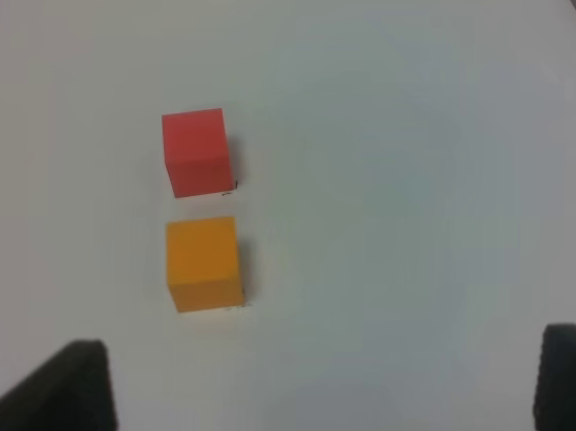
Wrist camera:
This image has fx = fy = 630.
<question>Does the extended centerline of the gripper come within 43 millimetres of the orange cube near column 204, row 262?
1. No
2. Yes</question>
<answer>1</answer>
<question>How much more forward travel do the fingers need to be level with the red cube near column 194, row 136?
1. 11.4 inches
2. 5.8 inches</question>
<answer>1</answer>
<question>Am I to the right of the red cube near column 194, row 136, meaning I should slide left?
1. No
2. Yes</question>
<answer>2</answer>
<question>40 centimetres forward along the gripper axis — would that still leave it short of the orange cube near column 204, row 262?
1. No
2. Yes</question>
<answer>1</answer>
